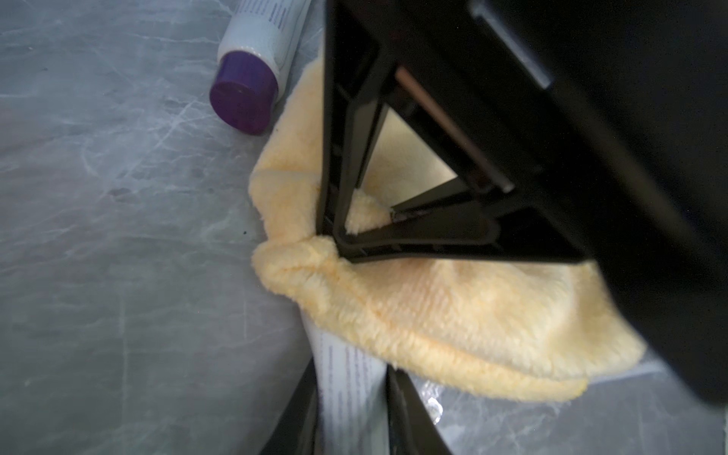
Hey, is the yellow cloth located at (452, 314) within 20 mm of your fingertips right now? no
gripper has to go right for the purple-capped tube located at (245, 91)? no
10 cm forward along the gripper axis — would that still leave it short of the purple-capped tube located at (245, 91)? no
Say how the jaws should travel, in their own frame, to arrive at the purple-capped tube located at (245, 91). left 48 mm / up 86 mm / forward 59 mm
